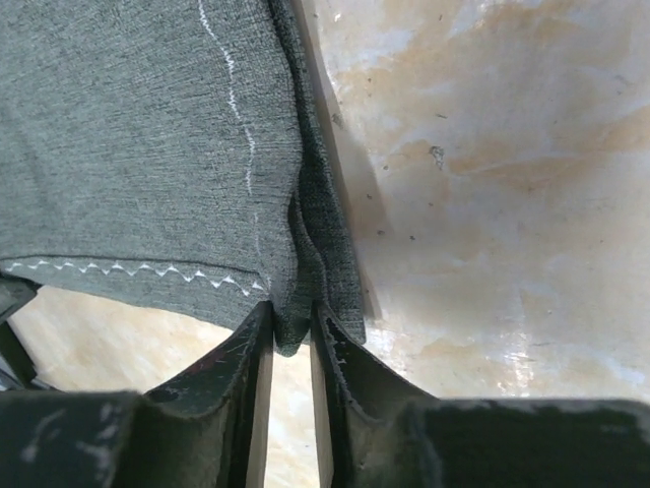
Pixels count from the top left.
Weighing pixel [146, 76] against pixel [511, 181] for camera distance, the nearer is pixel [511, 181].
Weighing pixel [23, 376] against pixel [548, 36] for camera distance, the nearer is pixel [548, 36].
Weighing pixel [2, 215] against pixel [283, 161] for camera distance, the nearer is pixel [283, 161].
